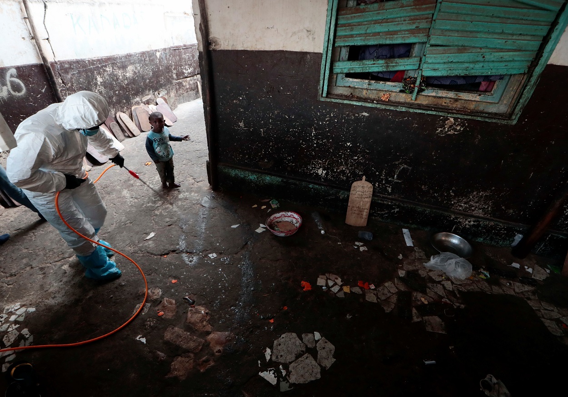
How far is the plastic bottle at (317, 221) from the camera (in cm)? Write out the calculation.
Opposite edges: (313, 211), (325, 233)
Real size ≈ 37.7 cm
Size in pixels = √((325 - 313)² + (233 - 211)²) = 25 px
Focal length ≈ 260 px
Distance from the camera = focal length × real size / size in pixels = 260 × 37.7 / 25 = 392.1 cm
